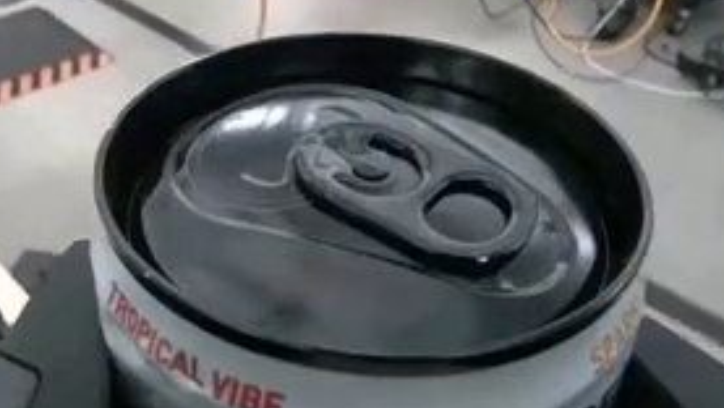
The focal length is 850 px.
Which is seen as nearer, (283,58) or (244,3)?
(283,58)

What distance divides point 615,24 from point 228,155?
9.033 feet

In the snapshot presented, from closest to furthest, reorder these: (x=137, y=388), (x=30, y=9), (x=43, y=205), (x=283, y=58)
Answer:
1. (x=137, y=388)
2. (x=283, y=58)
3. (x=43, y=205)
4. (x=30, y=9)

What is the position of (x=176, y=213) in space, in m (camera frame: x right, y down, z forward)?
(-0.021, 0.001, 0.092)

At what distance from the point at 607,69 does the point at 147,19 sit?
1.41 m

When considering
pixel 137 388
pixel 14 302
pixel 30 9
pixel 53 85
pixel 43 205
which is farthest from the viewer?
pixel 30 9

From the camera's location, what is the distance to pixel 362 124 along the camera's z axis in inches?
4.17

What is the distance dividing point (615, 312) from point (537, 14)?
2.79 m

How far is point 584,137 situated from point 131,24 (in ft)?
8.78

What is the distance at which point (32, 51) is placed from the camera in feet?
8.08

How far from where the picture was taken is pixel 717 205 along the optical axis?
1909mm

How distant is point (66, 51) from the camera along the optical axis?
8.101 ft

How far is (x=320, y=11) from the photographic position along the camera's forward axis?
2.72 metres

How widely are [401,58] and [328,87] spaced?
1.1 centimetres

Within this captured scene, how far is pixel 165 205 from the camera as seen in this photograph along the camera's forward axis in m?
0.09

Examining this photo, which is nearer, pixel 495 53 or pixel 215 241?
pixel 215 241

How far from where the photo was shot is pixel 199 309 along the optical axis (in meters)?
0.08

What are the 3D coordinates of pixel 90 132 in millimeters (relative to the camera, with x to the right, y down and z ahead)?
(-701, -186, 2132)

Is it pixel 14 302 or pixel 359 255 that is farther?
pixel 14 302

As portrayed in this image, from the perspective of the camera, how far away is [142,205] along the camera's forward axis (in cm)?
9.3

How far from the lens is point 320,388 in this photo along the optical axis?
7.7 cm

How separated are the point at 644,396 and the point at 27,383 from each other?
0.206 ft

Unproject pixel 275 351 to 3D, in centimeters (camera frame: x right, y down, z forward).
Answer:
(-0.8, 1.3, 7.7)
